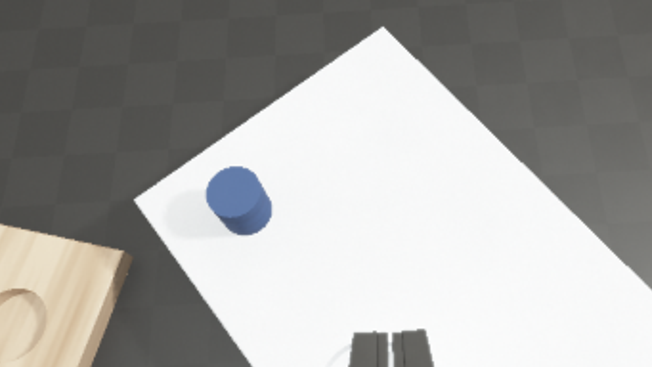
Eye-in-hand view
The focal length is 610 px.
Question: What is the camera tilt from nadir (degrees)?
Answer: 24°

